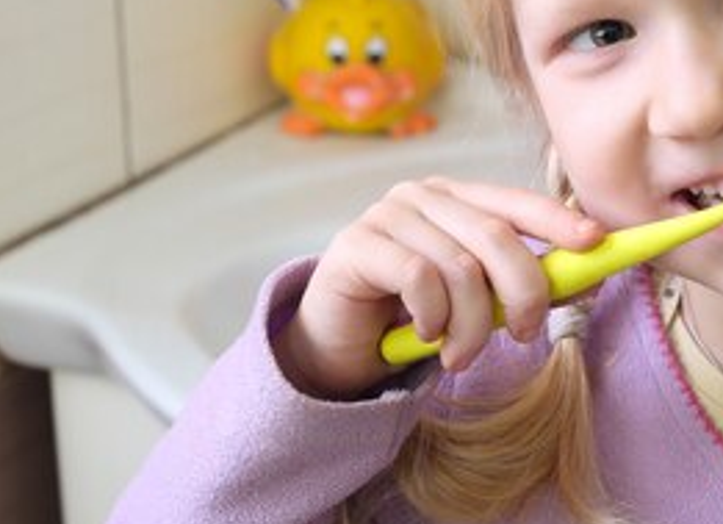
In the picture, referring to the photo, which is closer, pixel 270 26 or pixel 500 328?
pixel 500 328

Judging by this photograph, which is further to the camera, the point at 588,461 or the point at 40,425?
the point at 40,425

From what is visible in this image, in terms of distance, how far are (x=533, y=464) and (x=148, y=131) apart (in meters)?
0.61

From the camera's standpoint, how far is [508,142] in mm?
1494

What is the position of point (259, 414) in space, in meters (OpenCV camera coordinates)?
(-0.03, 0.05, 0.84)

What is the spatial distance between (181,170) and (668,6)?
732mm

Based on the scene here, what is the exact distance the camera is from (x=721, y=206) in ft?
2.61

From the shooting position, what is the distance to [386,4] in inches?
60.4

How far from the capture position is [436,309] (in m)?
0.81

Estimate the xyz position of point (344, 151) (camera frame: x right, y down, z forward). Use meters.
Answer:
(-0.01, -0.07, 1.52)

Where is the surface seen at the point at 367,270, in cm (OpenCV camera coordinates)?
(0, 0, 81)

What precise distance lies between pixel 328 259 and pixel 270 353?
0.13 feet

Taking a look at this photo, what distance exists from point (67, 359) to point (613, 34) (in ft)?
1.89

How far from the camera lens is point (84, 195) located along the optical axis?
4.68 feet

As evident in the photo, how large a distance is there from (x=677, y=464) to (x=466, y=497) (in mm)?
79

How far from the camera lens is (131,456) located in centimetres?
132

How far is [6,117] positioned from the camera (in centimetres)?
134

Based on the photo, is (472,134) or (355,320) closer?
(355,320)

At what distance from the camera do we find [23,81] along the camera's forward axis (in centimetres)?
135

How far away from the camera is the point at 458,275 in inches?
31.8

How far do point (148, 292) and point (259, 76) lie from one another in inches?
11.6
